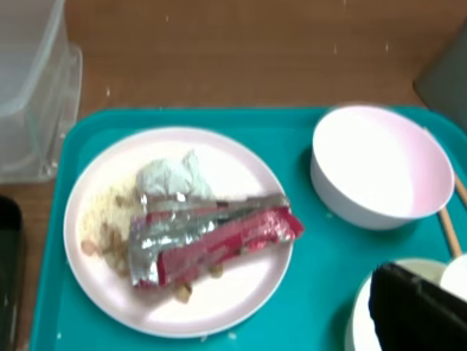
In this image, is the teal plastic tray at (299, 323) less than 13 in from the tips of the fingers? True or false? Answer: True
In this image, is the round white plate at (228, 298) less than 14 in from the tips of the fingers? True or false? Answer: True
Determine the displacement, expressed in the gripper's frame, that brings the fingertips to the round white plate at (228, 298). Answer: 1.2 in to the right, then 6.4 in down, then 5.4 in forward
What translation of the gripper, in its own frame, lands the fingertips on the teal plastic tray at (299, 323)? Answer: 3.3 in to the right, then 6.9 in down, then 5.0 in forward
